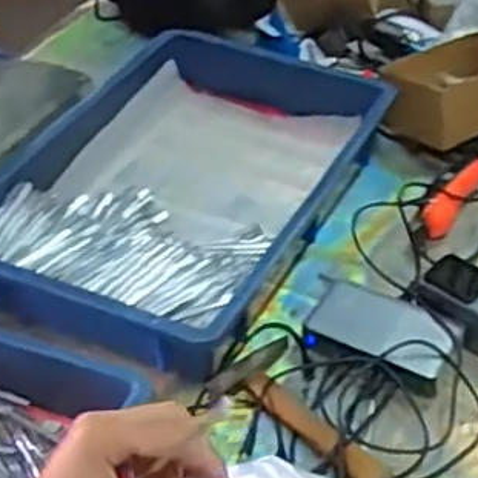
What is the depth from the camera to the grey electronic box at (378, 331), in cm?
79.9
